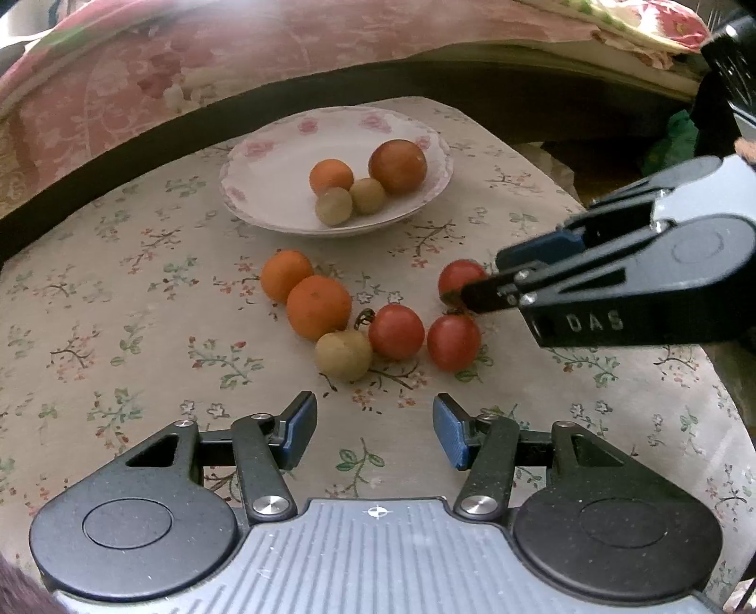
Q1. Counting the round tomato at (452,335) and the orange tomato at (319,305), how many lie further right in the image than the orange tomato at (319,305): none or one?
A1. one

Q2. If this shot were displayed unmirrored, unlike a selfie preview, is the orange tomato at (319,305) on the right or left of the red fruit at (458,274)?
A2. left

